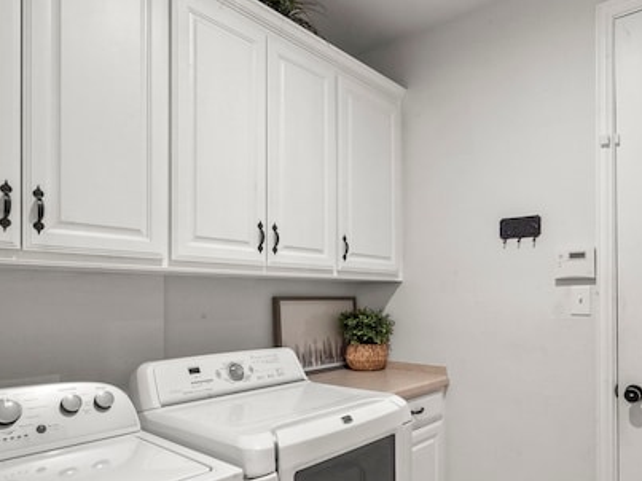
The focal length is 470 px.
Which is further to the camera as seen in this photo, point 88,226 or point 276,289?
point 276,289

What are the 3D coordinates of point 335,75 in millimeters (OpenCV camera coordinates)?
(76, -743, 2196)

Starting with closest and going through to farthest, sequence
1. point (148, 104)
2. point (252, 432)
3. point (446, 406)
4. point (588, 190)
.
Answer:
point (252, 432), point (148, 104), point (588, 190), point (446, 406)

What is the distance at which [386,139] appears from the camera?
248 centimetres

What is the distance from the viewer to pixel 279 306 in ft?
7.42

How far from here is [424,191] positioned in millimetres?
2492

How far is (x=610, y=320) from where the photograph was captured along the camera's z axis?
175cm

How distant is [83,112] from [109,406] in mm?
837

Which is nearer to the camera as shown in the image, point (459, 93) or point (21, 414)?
point (21, 414)

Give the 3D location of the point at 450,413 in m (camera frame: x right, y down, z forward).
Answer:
(0.66, 0.88, 2.26)

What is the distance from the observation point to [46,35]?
136 cm

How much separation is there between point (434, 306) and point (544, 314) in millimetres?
578

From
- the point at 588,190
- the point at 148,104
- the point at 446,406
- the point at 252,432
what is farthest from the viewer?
the point at 446,406

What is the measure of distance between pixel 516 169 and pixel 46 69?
1.81 metres

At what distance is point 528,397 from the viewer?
199 centimetres

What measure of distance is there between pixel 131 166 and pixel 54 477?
0.86 m

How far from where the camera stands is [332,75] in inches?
85.8

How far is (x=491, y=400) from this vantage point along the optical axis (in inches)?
83.0

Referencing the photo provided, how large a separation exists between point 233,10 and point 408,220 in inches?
51.5

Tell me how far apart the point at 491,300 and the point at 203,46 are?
5.26ft

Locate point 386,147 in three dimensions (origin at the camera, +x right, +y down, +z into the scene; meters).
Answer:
(0.35, -0.48, 2.47)

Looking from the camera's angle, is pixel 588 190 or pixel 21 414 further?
pixel 588 190

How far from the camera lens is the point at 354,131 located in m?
2.28
